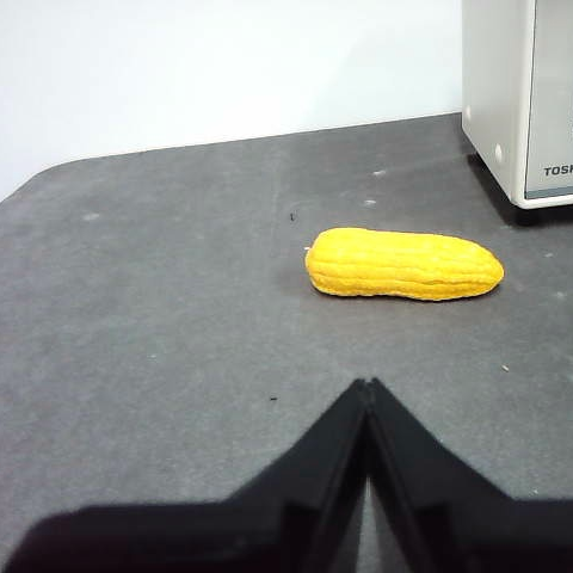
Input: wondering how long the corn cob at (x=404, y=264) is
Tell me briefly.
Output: Around 5.4 inches long.
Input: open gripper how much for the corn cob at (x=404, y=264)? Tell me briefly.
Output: Roughly 1.8 inches.
